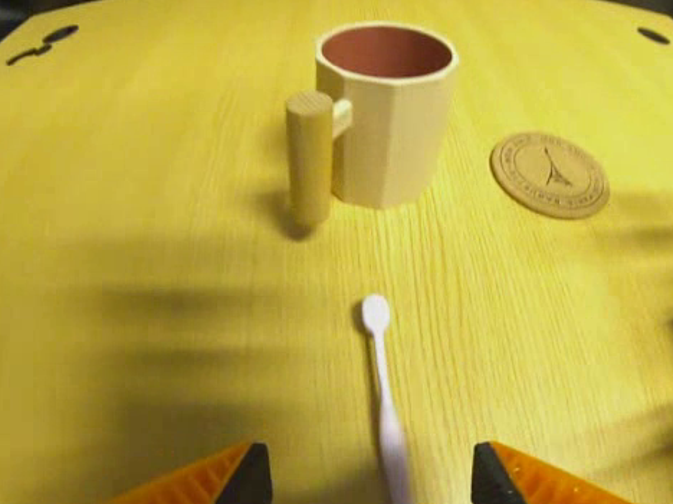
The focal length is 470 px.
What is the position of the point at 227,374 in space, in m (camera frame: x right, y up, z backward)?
(-0.055, -0.069, -0.218)

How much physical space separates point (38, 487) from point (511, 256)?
308 mm

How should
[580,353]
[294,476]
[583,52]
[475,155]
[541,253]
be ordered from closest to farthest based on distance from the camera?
1. [294,476]
2. [580,353]
3. [541,253]
4. [475,155]
5. [583,52]

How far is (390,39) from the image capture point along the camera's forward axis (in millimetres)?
254

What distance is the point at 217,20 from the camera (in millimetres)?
468

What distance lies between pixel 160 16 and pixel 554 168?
0.511 m

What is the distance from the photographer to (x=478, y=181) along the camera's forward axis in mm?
302

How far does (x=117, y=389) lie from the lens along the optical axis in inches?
8.25

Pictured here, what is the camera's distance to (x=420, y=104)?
0.731 ft

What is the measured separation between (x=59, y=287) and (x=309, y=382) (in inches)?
6.56

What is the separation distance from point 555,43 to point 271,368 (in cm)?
49.8

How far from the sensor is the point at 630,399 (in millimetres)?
201

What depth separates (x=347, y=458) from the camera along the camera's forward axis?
19.1 cm

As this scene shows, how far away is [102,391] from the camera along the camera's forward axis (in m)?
0.208

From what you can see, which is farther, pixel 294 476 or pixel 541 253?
pixel 541 253

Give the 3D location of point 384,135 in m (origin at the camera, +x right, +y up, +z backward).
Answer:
(0.025, 0.071, -0.238)

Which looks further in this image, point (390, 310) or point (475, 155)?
point (475, 155)

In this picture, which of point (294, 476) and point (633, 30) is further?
point (633, 30)

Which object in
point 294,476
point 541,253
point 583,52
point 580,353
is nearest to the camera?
point 294,476

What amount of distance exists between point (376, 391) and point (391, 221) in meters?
0.119

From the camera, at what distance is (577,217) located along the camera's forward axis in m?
0.280

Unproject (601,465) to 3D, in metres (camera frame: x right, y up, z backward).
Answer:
(0.130, -0.124, -0.180)

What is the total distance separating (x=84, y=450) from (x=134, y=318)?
88 mm
